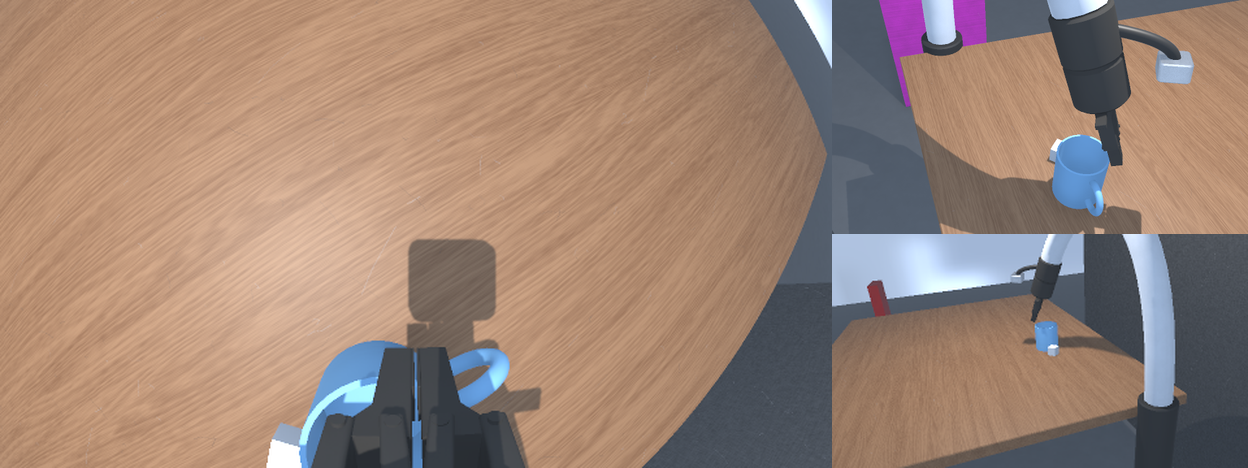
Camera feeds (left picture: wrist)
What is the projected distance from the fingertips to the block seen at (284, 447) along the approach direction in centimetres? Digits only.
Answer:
2.8
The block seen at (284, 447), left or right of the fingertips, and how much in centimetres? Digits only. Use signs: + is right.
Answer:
-7.6
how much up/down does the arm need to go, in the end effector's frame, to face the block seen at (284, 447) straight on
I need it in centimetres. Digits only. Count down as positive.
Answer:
+8.7
